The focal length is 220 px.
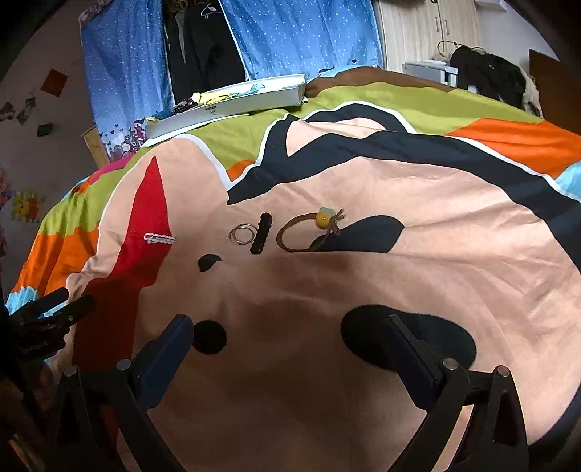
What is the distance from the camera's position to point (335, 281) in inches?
6.69

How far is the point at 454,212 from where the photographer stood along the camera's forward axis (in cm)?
17.7

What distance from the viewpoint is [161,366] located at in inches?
2.76

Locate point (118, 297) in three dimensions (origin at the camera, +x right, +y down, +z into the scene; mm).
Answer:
(-182, 48, 186)

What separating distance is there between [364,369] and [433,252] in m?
0.123

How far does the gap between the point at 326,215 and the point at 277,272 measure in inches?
3.45

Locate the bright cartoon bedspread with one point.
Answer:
(454, 254)

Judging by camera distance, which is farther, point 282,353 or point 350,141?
point 350,141

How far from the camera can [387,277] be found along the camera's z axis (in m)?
0.161

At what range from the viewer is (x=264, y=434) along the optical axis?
10.3cm

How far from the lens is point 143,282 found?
210mm

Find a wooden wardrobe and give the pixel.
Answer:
(428, 32)

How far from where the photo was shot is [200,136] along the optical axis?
0.326 meters

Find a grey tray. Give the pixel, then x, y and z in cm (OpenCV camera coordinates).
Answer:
(232, 103), at (-9.8, -26.6, 32.4)

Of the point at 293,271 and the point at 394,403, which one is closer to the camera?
the point at 394,403

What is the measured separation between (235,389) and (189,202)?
272mm

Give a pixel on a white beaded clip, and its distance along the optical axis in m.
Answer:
(159, 239), 0.292 m

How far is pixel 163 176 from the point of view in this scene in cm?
32.8

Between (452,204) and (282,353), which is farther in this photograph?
(452,204)

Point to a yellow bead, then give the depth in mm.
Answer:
[324, 219], 234 mm

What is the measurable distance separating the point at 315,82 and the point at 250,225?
432 millimetres

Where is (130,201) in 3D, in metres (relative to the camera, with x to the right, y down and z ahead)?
(-0.278, -0.091, 0.318)

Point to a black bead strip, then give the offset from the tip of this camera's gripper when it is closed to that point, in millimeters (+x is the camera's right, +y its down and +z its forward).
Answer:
(262, 232), offset (-29, -59, 122)
